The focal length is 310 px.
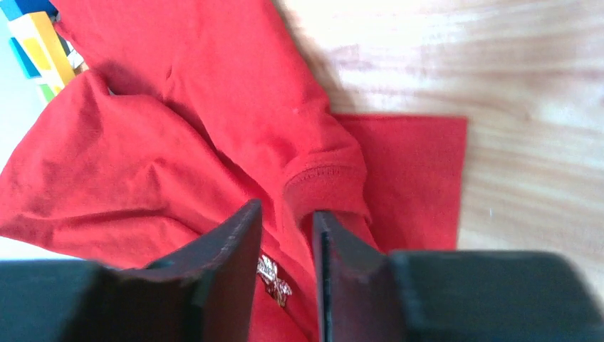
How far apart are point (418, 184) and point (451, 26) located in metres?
0.067

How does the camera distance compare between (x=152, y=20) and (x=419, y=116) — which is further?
(x=152, y=20)

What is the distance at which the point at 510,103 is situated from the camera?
0.360 ft

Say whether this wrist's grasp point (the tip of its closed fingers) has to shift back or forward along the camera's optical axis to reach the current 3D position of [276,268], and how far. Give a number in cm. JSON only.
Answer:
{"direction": "forward", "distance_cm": 6.4}

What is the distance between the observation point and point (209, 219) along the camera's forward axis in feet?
0.823

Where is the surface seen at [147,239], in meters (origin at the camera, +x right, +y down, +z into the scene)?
(-0.147, 0.068, 0.293)

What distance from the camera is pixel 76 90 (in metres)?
0.279

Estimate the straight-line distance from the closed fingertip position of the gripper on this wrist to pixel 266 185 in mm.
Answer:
39

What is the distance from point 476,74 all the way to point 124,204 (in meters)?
0.306

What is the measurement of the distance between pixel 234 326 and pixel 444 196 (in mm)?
103

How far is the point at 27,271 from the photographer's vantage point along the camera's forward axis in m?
0.034

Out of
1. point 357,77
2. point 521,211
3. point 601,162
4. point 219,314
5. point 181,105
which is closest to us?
point 219,314

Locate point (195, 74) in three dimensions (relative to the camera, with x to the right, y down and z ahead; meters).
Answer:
(-0.071, -0.065, 0.208)

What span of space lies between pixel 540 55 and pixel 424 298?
0.355ft

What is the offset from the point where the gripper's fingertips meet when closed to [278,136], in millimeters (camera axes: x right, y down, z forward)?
(-6, -36, 22)

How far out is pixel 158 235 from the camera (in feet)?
0.945

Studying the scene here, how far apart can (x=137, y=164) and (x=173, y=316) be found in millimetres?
266

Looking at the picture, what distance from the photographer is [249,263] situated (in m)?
0.108

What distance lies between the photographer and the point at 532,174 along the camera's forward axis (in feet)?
0.373

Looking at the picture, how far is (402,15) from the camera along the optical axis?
121 mm

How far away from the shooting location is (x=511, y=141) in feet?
0.374

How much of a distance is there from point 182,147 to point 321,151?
0.465 feet

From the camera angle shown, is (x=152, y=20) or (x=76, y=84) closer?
(x=152, y=20)

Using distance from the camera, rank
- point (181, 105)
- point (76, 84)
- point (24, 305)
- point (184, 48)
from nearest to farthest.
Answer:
point (24, 305) → point (184, 48) → point (181, 105) → point (76, 84)

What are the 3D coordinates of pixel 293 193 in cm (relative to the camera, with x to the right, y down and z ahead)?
(-0.3, 1.1, 14.5)

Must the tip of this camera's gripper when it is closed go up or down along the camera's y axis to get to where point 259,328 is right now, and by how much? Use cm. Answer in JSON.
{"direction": "down", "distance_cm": 8.8}

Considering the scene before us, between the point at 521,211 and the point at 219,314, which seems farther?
the point at 521,211
